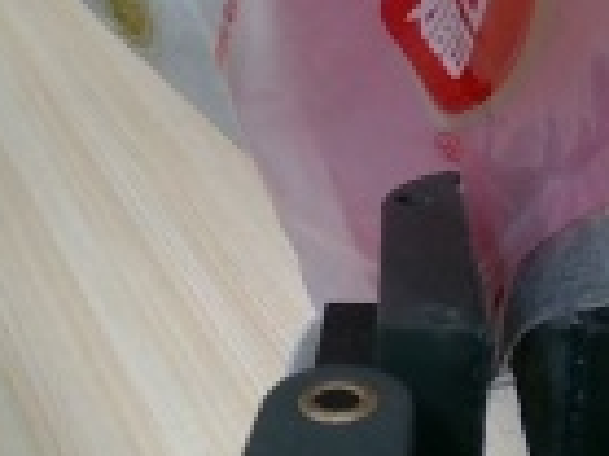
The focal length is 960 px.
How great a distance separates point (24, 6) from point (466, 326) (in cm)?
45.2

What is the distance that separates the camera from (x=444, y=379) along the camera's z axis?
79 millimetres

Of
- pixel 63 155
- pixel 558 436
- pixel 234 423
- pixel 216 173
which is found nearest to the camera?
pixel 558 436

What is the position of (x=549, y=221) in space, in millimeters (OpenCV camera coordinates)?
(24, -1, 89)

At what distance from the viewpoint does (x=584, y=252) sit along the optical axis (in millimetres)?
86

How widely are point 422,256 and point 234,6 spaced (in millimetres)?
78

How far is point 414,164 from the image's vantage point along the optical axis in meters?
0.120

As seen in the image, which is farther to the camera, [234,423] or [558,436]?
[234,423]

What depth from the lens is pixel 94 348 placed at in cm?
32.2

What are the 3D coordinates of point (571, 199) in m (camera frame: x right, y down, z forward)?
(0.025, -0.003, 0.087)

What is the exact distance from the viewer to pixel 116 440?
29.5 cm

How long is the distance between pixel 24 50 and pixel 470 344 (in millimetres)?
418

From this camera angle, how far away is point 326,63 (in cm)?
13.3

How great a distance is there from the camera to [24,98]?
0.432 m

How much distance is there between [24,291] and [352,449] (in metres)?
0.297

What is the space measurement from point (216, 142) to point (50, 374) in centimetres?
11.2

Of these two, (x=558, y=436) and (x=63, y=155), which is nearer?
(x=558, y=436)

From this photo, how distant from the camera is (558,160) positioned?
0.088 meters

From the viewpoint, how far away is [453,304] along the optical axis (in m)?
0.082

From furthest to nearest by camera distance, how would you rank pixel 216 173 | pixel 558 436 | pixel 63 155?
pixel 63 155 > pixel 216 173 > pixel 558 436

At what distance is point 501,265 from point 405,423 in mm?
30

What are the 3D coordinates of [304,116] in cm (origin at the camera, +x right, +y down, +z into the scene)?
(0.0, -1.7, 14.3)
